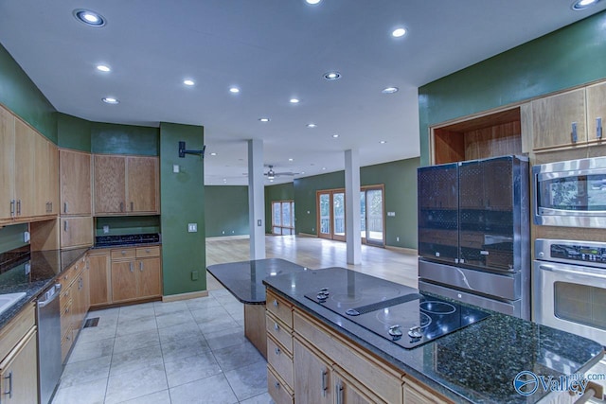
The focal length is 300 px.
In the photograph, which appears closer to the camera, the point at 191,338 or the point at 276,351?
the point at 276,351

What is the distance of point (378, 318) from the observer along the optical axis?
1369 mm

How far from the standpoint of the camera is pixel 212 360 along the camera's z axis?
9.41ft

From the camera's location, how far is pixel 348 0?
6.02 ft

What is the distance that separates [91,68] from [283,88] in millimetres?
1776

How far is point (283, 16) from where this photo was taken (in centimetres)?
199

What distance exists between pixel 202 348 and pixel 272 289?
5.31 feet

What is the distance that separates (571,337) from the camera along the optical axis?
1.16m

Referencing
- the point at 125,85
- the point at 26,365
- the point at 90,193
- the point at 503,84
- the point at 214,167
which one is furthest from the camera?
the point at 214,167

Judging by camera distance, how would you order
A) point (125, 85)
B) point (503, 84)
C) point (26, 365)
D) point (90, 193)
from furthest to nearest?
point (90, 193) → point (125, 85) → point (503, 84) → point (26, 365)

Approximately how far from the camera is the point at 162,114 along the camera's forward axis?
4.08 m

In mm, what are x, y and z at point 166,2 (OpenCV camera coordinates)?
(-828, -1210, 1830)

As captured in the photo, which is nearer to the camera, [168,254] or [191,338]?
[191,338]

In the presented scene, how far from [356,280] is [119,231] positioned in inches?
166

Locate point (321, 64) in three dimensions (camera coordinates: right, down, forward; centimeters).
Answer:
(17, -123, 271)

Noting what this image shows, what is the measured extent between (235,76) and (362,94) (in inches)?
56.2

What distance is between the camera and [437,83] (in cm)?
305

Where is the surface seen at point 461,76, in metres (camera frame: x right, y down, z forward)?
(1.48, -1.18, 2.82)

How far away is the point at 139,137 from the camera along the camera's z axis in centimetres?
473

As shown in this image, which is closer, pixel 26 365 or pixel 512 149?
pixel 26 365

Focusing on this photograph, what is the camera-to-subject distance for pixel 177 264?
465cm

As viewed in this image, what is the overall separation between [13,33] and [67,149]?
2183 millimetres

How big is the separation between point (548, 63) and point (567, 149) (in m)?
0.67
